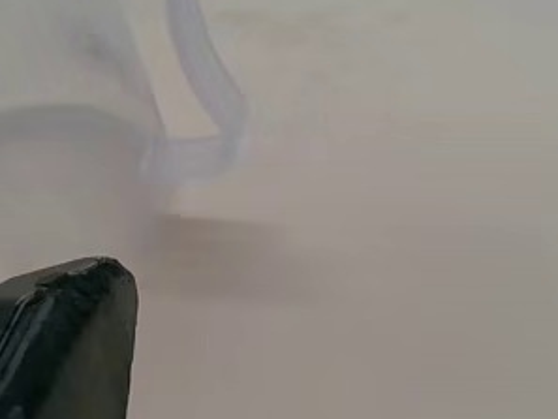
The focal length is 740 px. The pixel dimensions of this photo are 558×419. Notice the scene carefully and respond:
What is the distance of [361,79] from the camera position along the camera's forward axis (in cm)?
24.6

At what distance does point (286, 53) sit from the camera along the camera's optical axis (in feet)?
0.854

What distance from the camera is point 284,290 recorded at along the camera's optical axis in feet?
0.577

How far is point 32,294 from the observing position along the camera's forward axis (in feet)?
0.239

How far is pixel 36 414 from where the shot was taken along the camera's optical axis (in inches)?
2.38

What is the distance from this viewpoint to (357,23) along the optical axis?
0.894 ft

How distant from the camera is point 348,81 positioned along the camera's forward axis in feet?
0.807

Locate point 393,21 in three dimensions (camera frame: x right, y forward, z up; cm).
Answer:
(4.1, 27.2, 6.7)

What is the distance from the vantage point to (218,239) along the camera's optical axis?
192mm

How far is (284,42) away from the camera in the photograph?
0.265m

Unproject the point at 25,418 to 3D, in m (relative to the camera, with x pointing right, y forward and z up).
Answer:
(-0.021, 0.059, -0.017)
